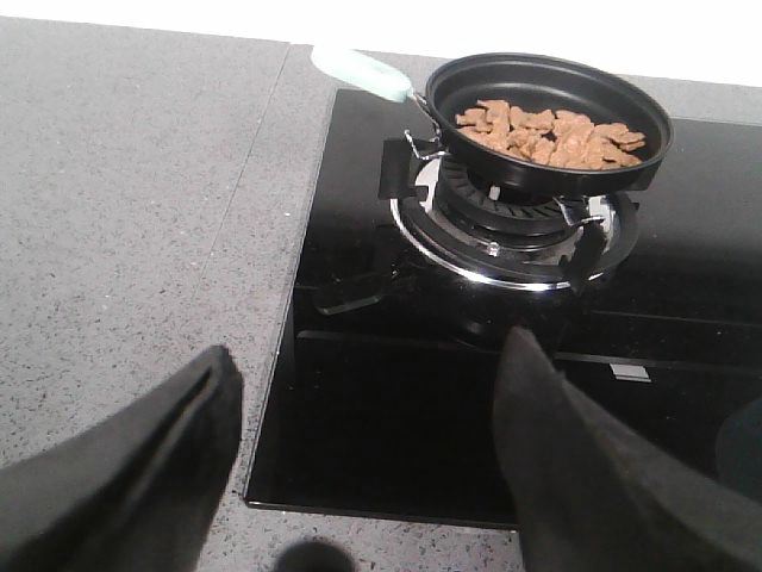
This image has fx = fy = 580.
A vertical partition drawn in the image halfway between the pale handle and the meat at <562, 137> splits the picture in two. Which part holds the pale handle: right or left? left
From the point of view of a person staring straight into this camera, is the meat toward their right or left? left
Should the operator aim the camera further left or right to frame the frying pan at <536, 82> in the middle? right
To get the frying pan at <536, 82> more centred, should the arm rotate the camera a bit left? no
